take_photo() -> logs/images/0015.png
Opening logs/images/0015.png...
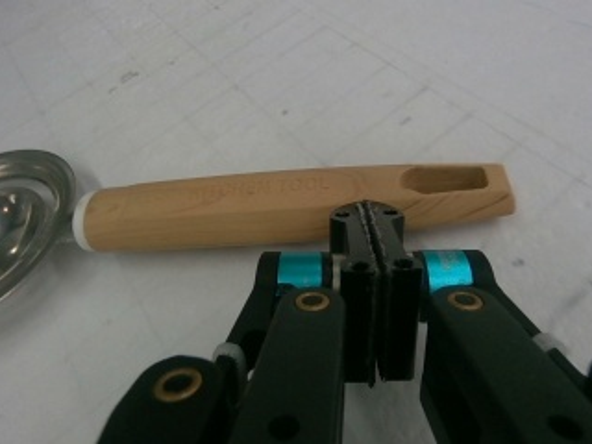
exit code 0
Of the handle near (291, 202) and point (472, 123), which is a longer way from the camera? point (472, 123)
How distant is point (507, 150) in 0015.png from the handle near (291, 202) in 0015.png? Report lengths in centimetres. Estimated: 7.0 cm.
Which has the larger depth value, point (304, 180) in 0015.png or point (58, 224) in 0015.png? Point (58, 224) in 0015.png, it's more distant.
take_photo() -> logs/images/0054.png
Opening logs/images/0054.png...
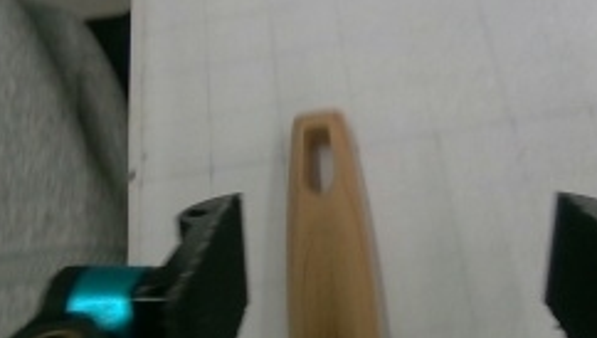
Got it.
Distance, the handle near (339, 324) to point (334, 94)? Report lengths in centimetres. Around 7.6 cm, point to point.
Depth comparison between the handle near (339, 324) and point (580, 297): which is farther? The handle near (339, 324) sits farther back.
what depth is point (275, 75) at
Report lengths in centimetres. Depth: 18.6 cm.
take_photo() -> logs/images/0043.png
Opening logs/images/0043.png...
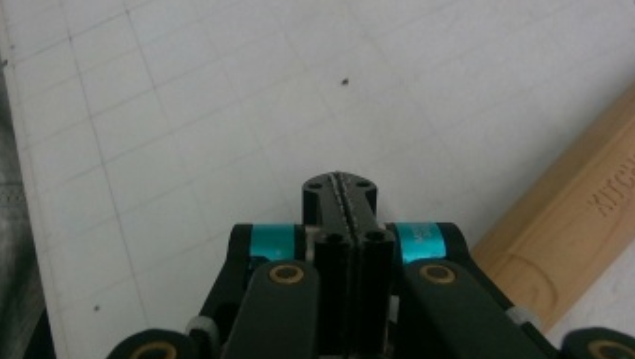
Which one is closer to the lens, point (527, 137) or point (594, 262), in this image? Point (594, 262).
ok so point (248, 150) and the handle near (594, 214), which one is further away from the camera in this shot Point (248, 150), it's more distant.
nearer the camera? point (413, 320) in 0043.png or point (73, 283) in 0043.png Point (413, 320) in 0043.png is closest.
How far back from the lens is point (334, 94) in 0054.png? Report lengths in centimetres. It's roughly 17.8 cm from the lens.
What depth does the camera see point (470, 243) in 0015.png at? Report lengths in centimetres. It's 10.4 cm away.
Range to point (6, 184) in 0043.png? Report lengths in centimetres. Around 18.8 cm.
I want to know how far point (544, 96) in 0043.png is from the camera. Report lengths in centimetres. Point (544, 96) in 0043.png sits about 12.1 cm away.
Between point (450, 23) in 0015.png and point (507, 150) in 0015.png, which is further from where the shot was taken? Point (450, 23) in 0015.png is farther.
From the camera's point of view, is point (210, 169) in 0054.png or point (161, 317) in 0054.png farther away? point (210, 169) in 0054.png
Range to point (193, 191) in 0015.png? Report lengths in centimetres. Close to 11.7 cm.
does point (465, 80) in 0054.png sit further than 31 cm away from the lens No.
